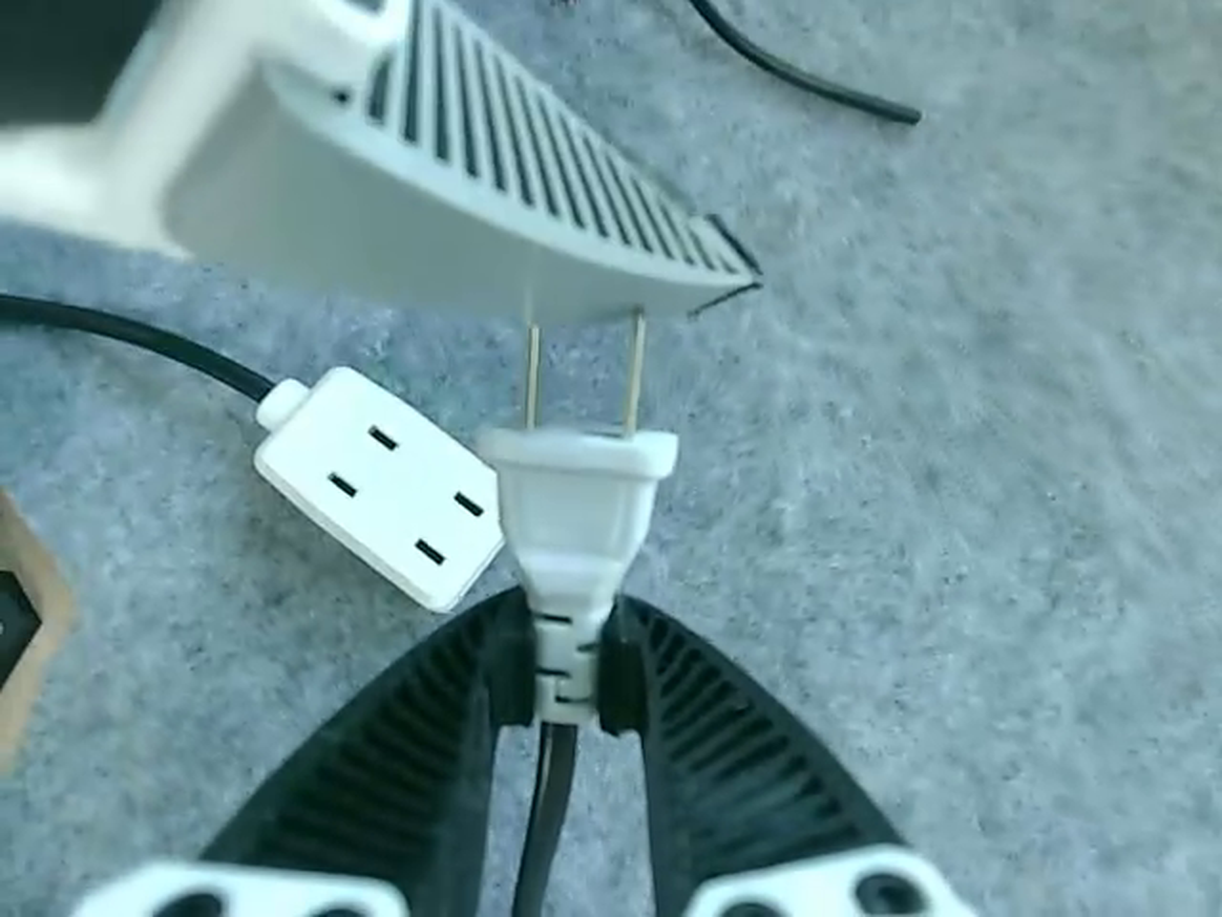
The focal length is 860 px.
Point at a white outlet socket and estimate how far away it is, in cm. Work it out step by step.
Position in the image: (384, 488)
Endpoints: (271, 392), (489, 563)
Span in pixels = sqrt((489 - 271)^2 + (563 - 392)^2) = 277 px
Physical span ≈ 5.8 cm
Distance = focal length * physical span / span in pixels = 860 * 5.8 / 277 = 18.0 cm
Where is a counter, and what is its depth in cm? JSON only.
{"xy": [993, 480], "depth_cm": 20.5}
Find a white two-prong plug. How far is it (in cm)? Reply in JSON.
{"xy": [575, 505], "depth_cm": 11.2}
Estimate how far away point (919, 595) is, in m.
0.197
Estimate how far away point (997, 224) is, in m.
0.220
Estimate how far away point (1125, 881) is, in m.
0.187
